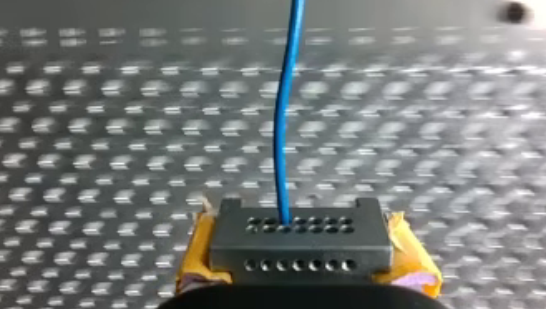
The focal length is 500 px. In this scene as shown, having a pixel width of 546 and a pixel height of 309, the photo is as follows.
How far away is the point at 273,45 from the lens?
239 mm

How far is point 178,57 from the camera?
246 mm

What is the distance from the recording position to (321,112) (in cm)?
24.7

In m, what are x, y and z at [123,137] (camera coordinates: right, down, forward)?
(-0.078, -0.009, 0.265)

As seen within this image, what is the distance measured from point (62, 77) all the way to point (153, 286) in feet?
0.419

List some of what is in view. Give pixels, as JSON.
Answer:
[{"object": "blue cable", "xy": [281, 178]}]

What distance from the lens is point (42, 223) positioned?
288 millimetres

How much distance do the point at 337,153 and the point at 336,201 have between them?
27 millimetres

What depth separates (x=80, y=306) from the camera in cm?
30.6

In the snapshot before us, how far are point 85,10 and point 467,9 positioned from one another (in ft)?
0.583

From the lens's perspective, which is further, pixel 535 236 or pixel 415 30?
pixel 535 236

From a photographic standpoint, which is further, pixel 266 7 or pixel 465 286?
pixel 465 286

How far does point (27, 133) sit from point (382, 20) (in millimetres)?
191

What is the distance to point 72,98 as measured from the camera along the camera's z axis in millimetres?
261

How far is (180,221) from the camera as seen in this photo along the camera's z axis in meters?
0.278

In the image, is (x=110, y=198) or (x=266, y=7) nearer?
(x=266, y=7)

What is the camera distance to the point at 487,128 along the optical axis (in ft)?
0.789

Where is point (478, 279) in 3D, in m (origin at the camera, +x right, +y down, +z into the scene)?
(0.112, 0.069, 0.270)
